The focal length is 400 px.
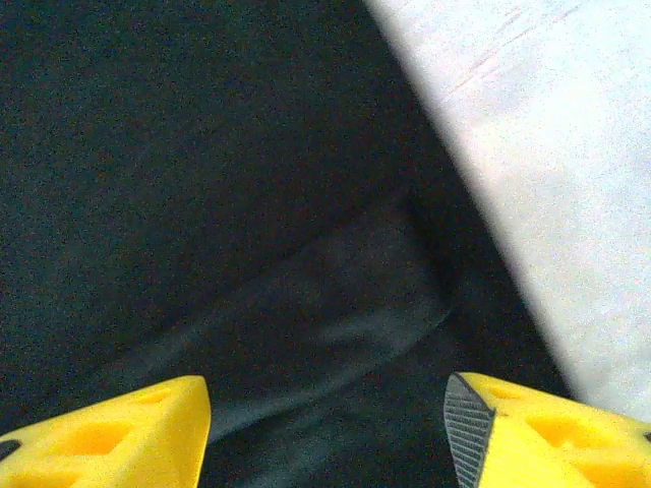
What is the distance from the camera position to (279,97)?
0.558ft

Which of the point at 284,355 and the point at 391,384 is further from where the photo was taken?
the point at 284,355

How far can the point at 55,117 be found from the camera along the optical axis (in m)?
0.238

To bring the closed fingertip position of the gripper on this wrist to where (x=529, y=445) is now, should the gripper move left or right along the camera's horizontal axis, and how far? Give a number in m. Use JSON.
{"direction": "right", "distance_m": 0.030}

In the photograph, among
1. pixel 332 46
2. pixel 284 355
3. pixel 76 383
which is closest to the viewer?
pixel 332 46

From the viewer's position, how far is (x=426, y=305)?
0.152 metres

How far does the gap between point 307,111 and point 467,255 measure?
8.6 cm

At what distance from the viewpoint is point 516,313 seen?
13.9cm

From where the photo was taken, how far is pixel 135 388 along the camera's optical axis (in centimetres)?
22.9

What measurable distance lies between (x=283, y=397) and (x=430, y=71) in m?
0.151

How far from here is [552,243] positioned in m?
0.133

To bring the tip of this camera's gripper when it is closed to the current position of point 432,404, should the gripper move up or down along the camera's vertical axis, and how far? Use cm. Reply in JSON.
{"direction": "down", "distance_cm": 2.7}

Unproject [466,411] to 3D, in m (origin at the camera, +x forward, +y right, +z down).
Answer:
(0.081, 0.030, 0.034)

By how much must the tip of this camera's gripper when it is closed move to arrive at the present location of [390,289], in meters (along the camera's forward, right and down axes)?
(0.064, 0.026, -0.018)

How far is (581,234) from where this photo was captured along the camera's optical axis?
0.423 feet

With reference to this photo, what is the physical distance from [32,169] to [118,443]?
0.256 metres

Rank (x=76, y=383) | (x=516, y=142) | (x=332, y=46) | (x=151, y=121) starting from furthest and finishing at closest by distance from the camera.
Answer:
(x=76, y=383) → (x=151, y=121) → (x=332, y=46) → (x=516, y=142)

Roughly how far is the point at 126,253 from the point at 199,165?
7.3cm

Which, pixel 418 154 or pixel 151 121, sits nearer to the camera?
pixel 418 154

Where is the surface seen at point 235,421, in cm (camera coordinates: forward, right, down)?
(19.5, -4.2, 8.6)

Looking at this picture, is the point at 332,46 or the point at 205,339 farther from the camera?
the point at 205,339

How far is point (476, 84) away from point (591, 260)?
0.070m

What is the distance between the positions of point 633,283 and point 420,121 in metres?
0.087

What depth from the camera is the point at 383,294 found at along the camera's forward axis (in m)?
0.158

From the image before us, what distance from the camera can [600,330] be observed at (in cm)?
12.9

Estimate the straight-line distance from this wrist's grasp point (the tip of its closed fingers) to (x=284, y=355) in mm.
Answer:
93

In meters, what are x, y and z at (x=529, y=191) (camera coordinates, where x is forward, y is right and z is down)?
(0.134, 0.071, -0.018)
